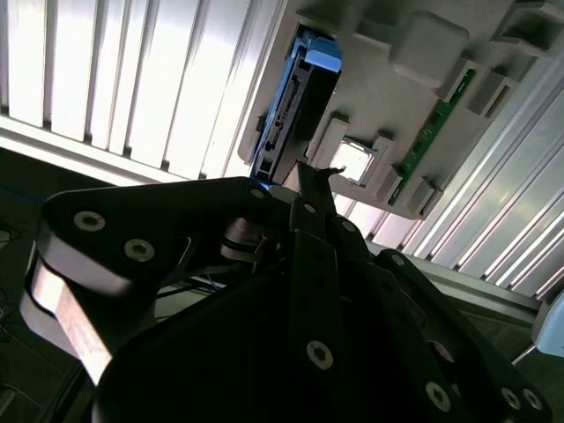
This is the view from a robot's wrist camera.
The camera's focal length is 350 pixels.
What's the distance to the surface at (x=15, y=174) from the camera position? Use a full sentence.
In this image, the depth of the surface at (x=15, y=174) is roughly 1314 mm.
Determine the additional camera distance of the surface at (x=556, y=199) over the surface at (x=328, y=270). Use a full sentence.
The depth gap between the surface at (x=328, y=270) and the farther surface at (x=556, y=199) is 280 mm.
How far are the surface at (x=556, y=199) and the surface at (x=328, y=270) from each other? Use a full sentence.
A straight line from the surface at (x=556, y=199) to the surface at (x=328, y=270) would be 398 mm long.
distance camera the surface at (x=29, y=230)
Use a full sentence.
The surface at (x=29, y=230) appears at a camera distance of 1416 mm.
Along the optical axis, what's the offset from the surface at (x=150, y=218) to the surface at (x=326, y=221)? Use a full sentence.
The depth gap between the surface at (x=150, y=218) and the farther surface at (x=326, y=221) is 43 mm.
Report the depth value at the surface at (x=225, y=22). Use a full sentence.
The surface at (x=225, y=22) lies at roughly 291 mm from the camera.
